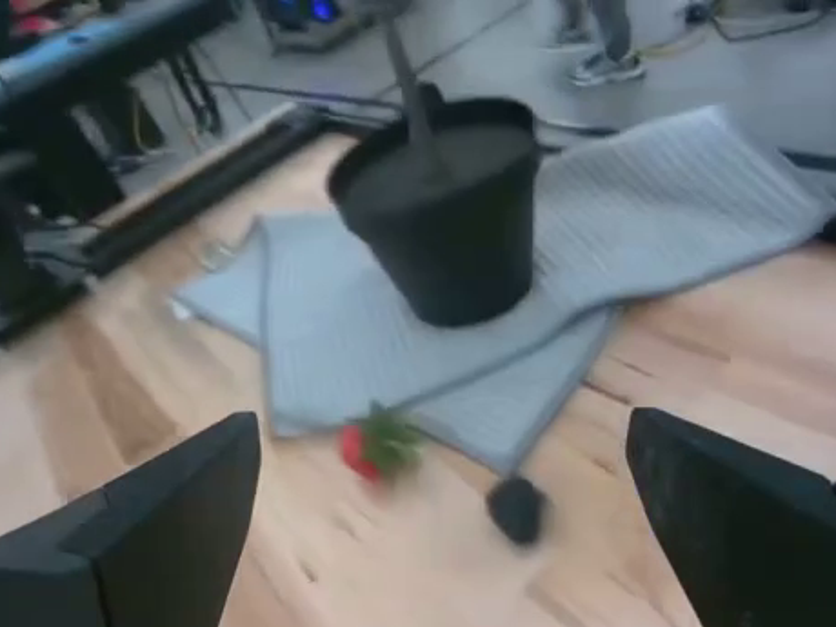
### If the robot picked up the berry, would it need to carry it left or right to reach the strawberry at (x=371, y=446)?
Left

### Will moving the gripper forward by 0.3 m undershoot the strawberry at (x=371, y=446) at the fingertips? True or false?
False

